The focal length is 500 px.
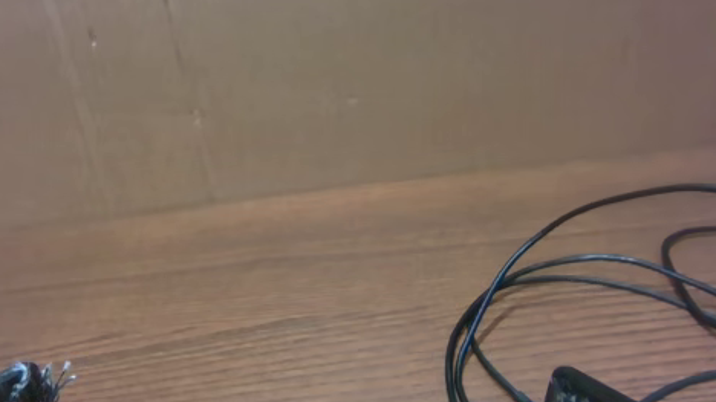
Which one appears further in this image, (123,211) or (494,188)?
(123,211)

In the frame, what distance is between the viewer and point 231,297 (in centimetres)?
44.4

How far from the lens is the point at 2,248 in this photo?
1.921 feet

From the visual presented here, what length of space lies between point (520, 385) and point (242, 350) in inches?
7.84

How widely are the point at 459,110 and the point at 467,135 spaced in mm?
33

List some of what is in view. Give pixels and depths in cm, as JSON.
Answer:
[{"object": "brown cardboard wall", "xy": [277, 60], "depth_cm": 57.2}]

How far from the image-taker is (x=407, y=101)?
1.974 feet

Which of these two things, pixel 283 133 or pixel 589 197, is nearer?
pixel 589 197

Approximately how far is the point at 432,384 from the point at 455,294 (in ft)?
0.333

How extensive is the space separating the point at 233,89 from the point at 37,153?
10.82 inches

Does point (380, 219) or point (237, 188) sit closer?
point (380, 219)

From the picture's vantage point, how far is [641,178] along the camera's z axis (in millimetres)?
576

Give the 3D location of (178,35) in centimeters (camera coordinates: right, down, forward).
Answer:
(-20.7, -19.0, 55.3)

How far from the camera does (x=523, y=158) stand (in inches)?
25.22

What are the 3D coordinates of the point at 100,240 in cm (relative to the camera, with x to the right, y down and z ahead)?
(-31.4, 4.8, 57.4)

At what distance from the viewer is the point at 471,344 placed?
35.6cm

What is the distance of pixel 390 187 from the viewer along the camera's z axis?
623mm

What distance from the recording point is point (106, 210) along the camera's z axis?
2.094 ft
